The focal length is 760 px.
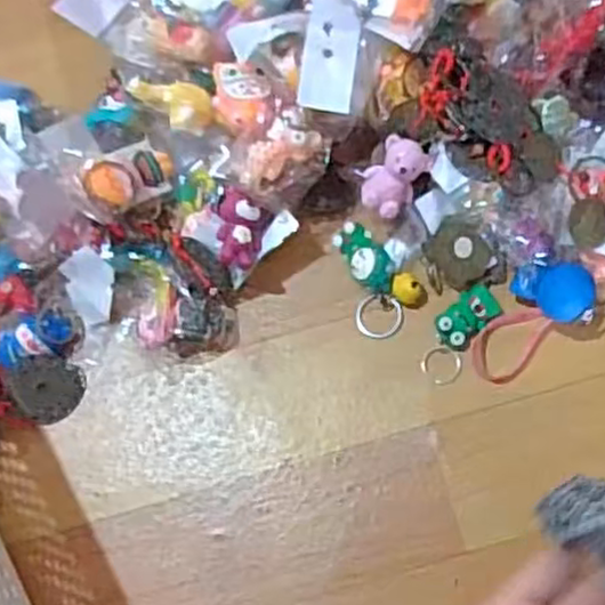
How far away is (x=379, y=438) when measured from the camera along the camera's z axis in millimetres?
468

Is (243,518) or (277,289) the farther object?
(277,289)

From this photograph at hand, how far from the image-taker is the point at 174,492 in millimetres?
476

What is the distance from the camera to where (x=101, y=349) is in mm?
506

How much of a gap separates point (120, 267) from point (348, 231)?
0.146m

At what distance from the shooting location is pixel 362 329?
496mm

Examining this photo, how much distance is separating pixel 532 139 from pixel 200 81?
21.4cm

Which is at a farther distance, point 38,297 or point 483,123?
point 38,297

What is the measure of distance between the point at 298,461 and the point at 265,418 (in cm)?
3.4

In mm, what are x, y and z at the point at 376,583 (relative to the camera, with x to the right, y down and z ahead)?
(44, 172, 443)

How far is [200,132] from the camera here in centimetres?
49.9

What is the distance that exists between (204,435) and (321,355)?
0.089 meters

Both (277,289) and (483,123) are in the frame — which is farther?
(277,289)

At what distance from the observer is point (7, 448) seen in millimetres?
496

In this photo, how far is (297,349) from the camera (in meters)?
0.495

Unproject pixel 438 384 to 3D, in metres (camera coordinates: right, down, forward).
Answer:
(0.087, 0.052, 0.475)

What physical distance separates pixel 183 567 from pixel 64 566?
0.075 metres

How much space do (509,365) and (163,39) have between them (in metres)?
0.291

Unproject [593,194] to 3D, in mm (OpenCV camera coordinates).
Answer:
(178, -66, 461)

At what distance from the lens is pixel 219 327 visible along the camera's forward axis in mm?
491

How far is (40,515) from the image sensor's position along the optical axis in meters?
0.485
